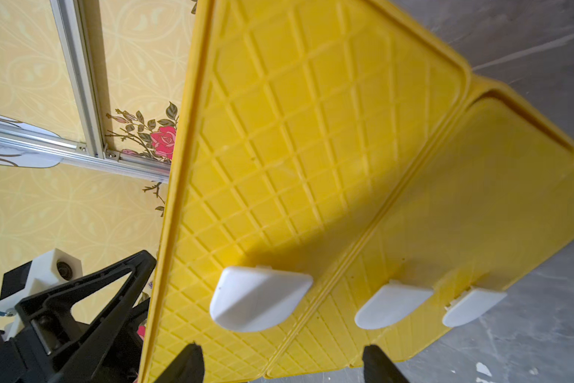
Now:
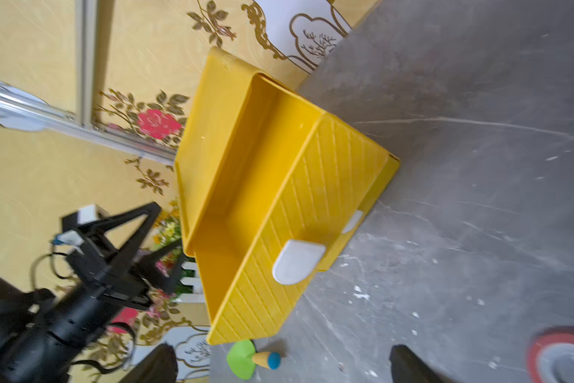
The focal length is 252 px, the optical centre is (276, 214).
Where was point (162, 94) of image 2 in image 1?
[172, 106]
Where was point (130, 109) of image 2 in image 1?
[142, 130]
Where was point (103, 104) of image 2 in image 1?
[113, 128]
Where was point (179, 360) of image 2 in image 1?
out of view
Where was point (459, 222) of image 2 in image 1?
out of view
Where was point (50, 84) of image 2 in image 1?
[57, 114]
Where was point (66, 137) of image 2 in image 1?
[81, 169]
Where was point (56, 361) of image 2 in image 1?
moved
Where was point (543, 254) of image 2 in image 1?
out of view
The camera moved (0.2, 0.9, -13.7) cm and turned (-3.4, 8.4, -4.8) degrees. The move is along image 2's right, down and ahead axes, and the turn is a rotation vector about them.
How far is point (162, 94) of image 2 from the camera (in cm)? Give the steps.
Match in image 1: (172, 106)
Lens distortion: small, but non-square pixels can throw off triangulation
Depth by eye: about 62.9 cm
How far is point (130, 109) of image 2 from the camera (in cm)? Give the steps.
Match in image 1: (142, 130)
Lens distortion: small, but non-square pixels can throw off triangulation
Depth by eye: about 66.8 cm
